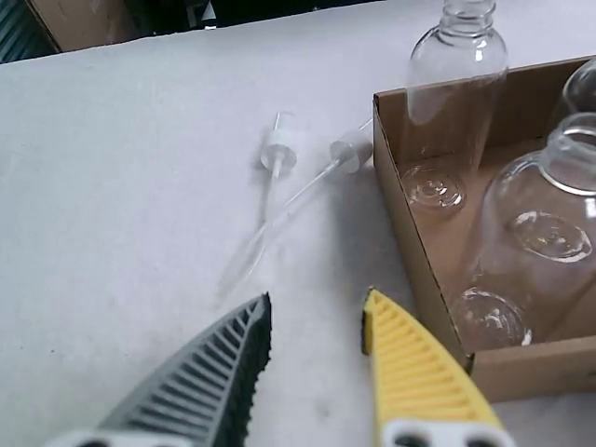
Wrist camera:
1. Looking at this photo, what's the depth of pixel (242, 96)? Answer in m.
~0.302 metres.
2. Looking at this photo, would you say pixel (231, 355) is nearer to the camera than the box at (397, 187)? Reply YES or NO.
YES.
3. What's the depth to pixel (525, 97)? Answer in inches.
~9.2 inches.
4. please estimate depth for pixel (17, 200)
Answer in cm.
~26.3 centimetres.
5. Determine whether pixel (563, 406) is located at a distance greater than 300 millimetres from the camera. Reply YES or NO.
NO.
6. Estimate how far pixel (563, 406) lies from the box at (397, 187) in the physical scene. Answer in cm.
~11.3 centimetres.
